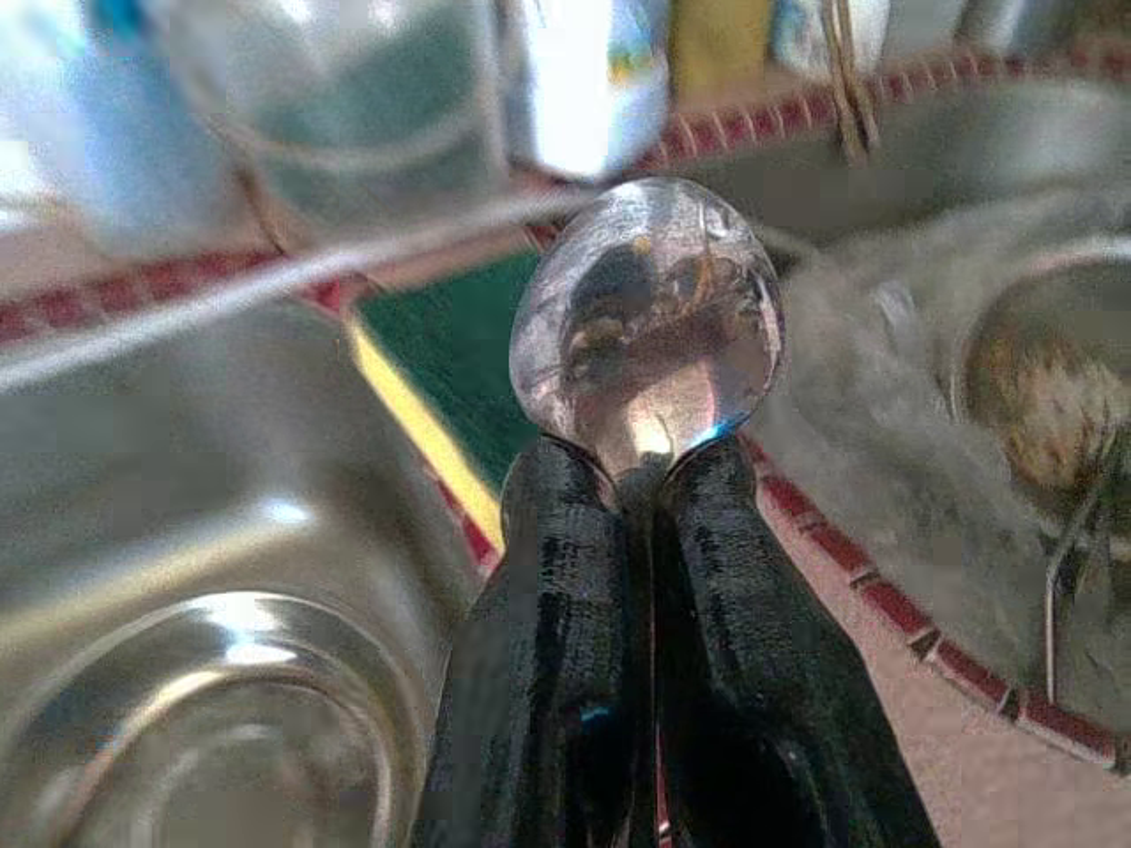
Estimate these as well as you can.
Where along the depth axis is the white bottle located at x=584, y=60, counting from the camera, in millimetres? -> It's 292 millimetres away.
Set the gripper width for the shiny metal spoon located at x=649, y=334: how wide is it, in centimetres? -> Around 3.9 centimetres, I'd say.
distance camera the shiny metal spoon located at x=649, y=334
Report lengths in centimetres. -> Looks like 10.3 centimetres.
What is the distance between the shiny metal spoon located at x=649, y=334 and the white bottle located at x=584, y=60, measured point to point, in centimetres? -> It comes to 23.2 centimetres.
